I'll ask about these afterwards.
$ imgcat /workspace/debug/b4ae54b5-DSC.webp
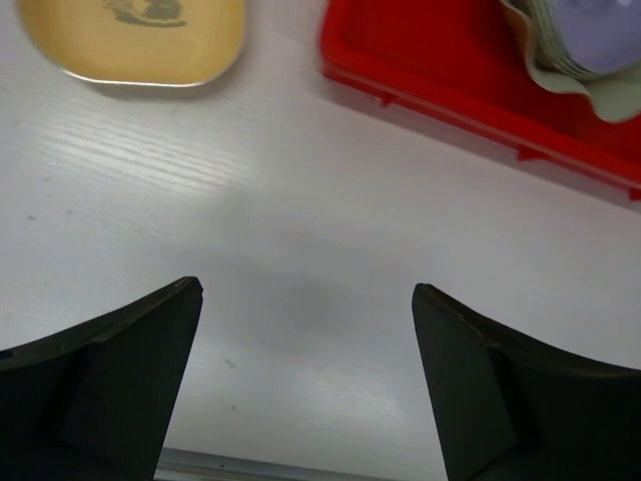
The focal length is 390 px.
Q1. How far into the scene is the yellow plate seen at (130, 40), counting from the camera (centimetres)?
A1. 28.8 cm.

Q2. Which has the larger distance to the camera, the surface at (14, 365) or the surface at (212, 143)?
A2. The surface at (212, 143).

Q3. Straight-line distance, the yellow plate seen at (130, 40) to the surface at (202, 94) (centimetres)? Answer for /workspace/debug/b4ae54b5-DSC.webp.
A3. 6.2 cm.

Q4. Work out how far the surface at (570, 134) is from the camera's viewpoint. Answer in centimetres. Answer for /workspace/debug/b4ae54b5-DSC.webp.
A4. 38.5 cm.

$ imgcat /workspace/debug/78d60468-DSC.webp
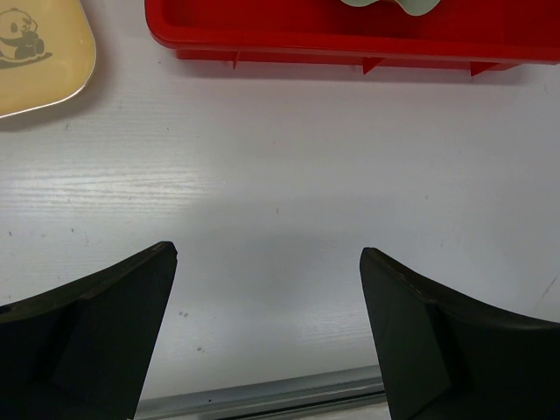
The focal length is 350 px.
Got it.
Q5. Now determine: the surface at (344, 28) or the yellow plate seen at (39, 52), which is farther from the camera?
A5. The surface at (344, 28).

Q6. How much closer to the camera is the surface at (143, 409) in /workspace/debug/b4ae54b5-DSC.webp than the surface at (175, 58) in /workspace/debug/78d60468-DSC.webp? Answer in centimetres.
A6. 23.3 cm.

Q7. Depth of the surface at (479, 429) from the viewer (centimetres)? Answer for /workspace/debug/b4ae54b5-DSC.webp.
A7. 8.7 cm.

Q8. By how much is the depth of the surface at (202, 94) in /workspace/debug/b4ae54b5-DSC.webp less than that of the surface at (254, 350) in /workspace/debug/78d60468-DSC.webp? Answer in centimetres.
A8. 5.7 cm.

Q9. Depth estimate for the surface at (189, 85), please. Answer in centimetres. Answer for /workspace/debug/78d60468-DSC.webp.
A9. 34.1 cm.

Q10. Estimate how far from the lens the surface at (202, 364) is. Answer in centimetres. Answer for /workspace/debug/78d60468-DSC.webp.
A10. 35.0 cm.

